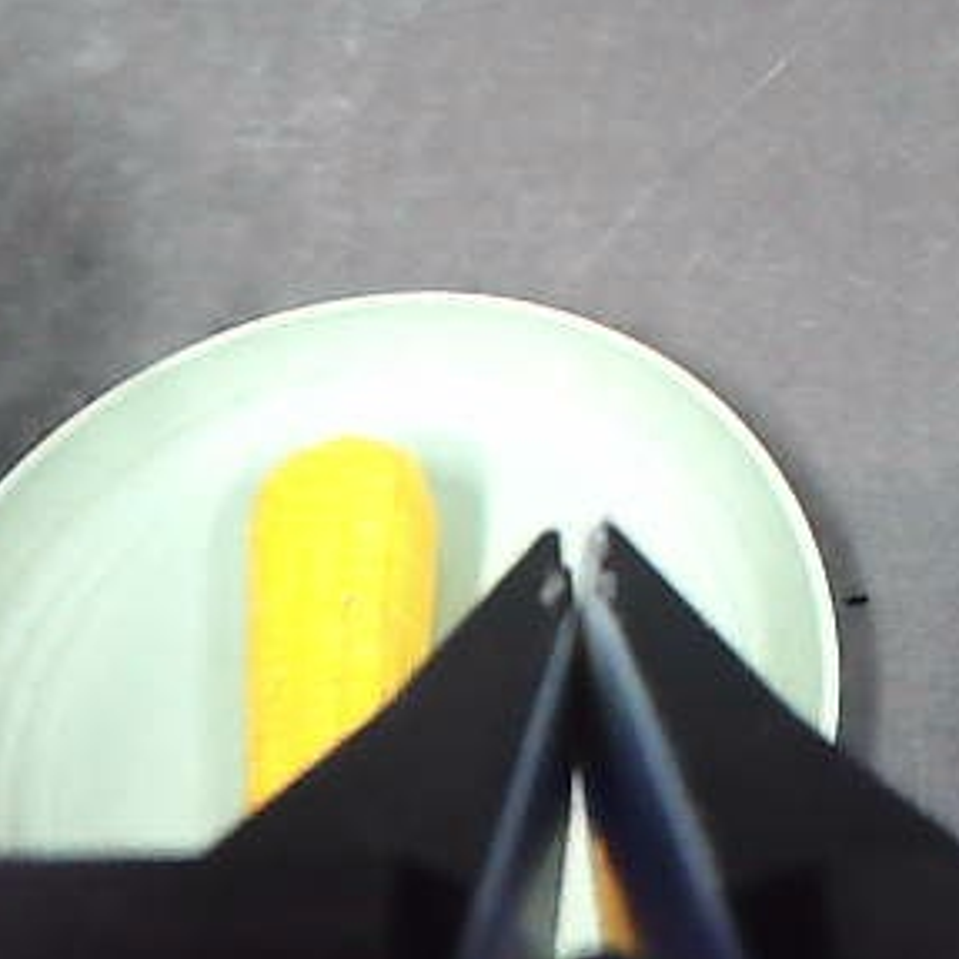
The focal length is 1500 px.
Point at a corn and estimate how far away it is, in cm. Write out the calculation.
Location: (339, 599)
Edges: (245, 623), (432, 623)
Size in the image = 432 − 245 = 187 px
Real size ≈ 3.8 cm
Distance = focal length × real size / size in the image = 1500 × 3.8 / 187 = 30.5 cm
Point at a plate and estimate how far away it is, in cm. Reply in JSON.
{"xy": [85, 646], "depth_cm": 34.3}
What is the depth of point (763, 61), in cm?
46.3
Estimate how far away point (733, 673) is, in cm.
10.1
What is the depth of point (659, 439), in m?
0.35
